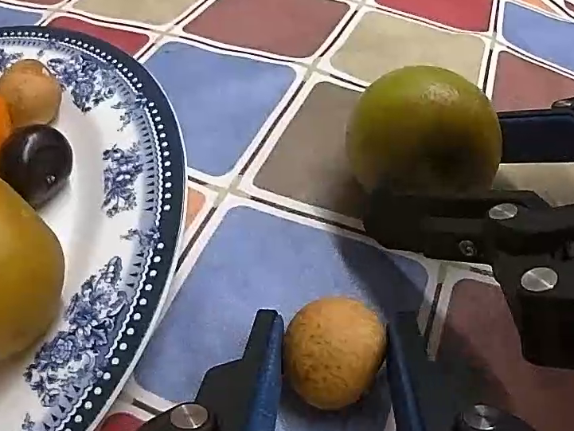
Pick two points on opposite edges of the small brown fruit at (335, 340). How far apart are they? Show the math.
True size ~ 2.8 cm
Endpoints: (335, 295), (335, 411)
Size in pixels = 411 - 295 = 116 px
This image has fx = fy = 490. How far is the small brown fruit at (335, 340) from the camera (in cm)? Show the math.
Distance = focal length * true size / size in pixels = 490 * 2.8 / 116 = 11.8 cm
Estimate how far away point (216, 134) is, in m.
0.178
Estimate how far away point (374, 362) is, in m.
0.112
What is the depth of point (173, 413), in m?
0.080
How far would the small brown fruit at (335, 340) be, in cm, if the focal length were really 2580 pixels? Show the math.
Distance = focal length * true size / size in pixels = 2580 * 2.8 / 116 = 62.3 cm
